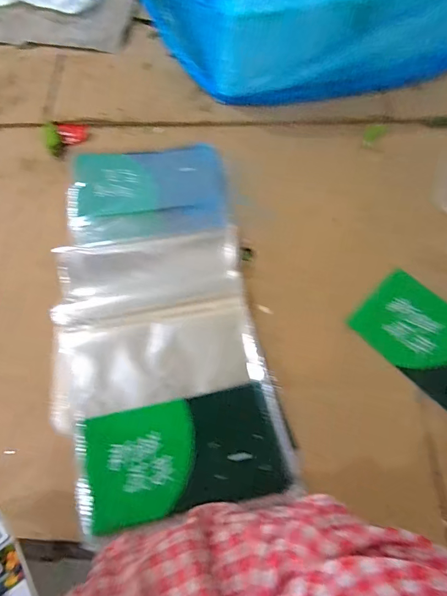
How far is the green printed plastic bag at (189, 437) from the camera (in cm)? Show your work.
Edge pixels: (55, 426), (268, 371)
Actual span ≈ 23.0 cm
Span in the image = √((268 − 55)² + (426 − 371)²) = 220 px
Focal length ≈ 380 px
Depth = focal length × actual span ÷ span in the image = 380 × 23.0 ÷ 220 = 39.7 cm
